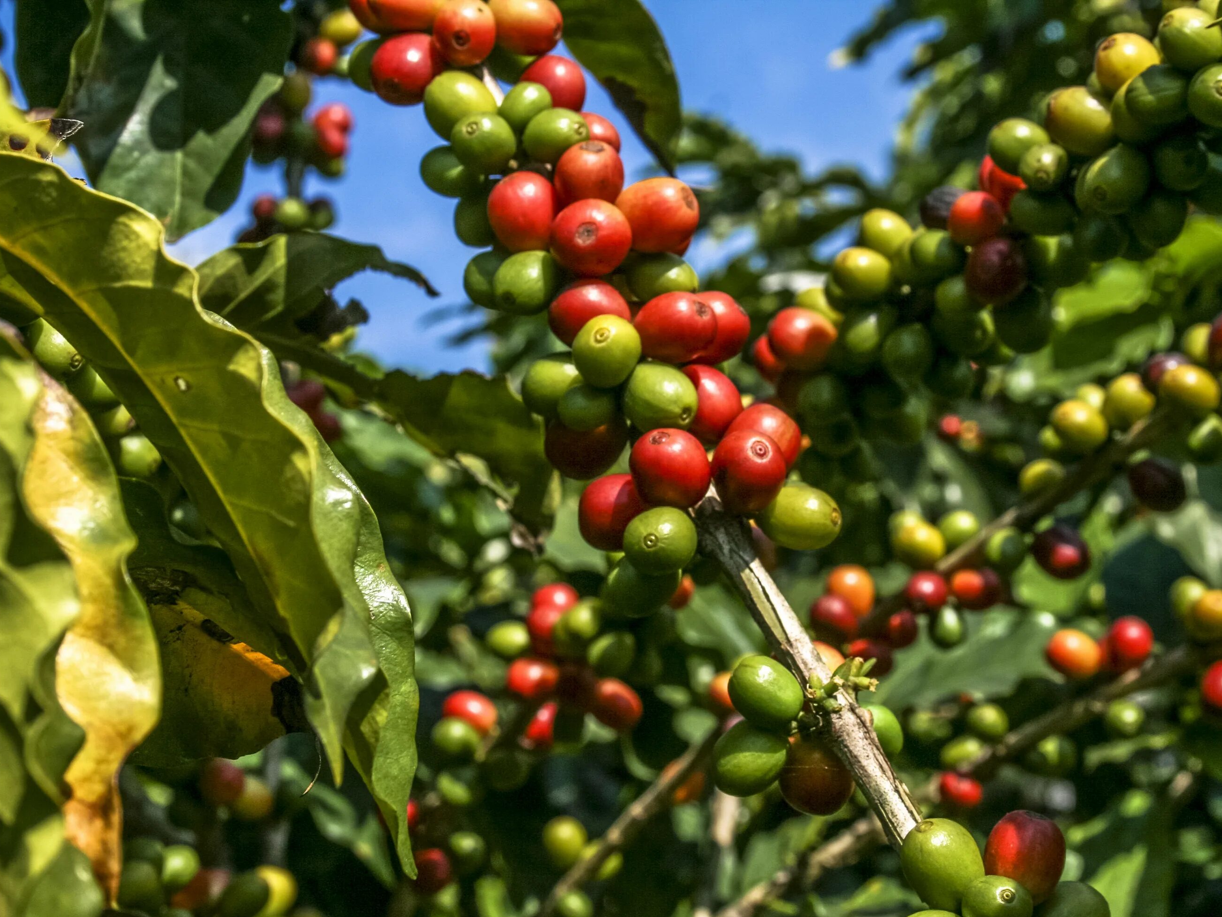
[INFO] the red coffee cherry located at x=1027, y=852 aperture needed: 0.014 m
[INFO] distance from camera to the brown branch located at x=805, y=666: 0.312 m
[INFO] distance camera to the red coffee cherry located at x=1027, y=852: 0.297 m
